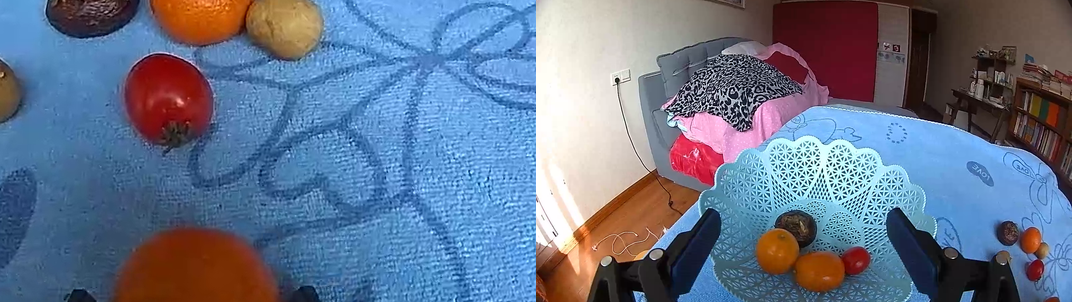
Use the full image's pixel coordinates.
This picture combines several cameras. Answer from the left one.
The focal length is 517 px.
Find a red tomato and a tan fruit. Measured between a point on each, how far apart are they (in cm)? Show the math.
Red tomato: pixel (169, 99), depth: about 15.1 cm
Tan fruit: pixel (284, 25), depth: about 17.0 cm
Gap in the image plane: about 4.8 cm
Depth gap = 17.0 - 15.1 = 1.9 cm
Total distance = sqrt(gap in the image plane^2 + depth gap^2) = sqrt(4.8^2 + 1.9^2) = 5.2 cm
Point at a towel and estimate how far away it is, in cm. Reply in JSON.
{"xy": [491, 162], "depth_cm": 14.0}
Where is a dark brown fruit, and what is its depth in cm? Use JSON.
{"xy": [94, 0], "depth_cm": 19.9}
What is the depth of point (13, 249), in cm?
15.0
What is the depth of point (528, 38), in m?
0.171
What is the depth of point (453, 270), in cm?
12.3
